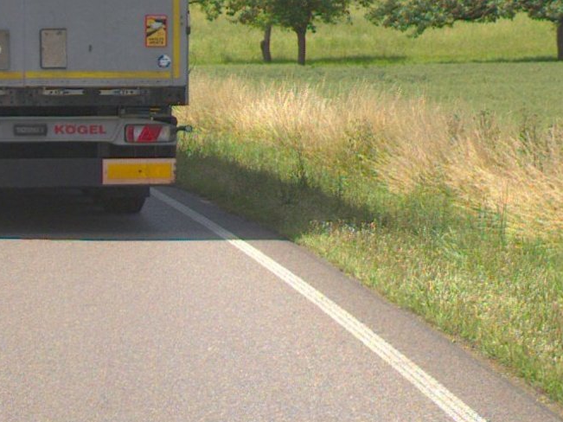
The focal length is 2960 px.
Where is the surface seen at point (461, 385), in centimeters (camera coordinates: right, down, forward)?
(79, 76, 1313)

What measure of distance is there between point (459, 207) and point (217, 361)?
926 cm

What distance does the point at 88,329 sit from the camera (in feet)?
51.0

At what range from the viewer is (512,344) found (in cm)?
1477

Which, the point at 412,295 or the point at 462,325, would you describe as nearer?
the point at 462,325

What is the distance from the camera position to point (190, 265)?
64.4 ft

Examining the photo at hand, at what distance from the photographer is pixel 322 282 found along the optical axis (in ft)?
61.1

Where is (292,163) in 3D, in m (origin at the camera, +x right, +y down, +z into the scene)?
(0.12, -0.50, 31.82)

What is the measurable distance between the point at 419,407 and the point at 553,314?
11.7ft

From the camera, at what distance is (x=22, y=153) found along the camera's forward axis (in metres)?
23.0

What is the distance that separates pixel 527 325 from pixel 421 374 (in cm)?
130

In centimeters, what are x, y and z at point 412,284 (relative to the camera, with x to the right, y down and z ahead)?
(80, 45, 1814)

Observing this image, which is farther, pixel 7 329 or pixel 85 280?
pixel 85 280

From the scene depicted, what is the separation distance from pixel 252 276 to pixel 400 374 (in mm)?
5400

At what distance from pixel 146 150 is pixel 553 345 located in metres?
8.84

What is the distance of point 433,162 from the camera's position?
1042 inches

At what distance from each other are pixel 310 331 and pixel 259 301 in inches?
76.5

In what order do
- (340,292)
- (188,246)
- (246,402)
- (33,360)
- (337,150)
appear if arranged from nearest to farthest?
(246,402)
(33,360)
(340,292)
(188,246)
(337,150)

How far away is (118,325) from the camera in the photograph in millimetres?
15760

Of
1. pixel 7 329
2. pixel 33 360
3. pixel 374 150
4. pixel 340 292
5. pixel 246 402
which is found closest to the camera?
pixel 246 402

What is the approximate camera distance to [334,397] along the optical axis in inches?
501

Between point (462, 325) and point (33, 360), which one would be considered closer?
point (33, 360)

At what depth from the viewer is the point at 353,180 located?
2771 cm
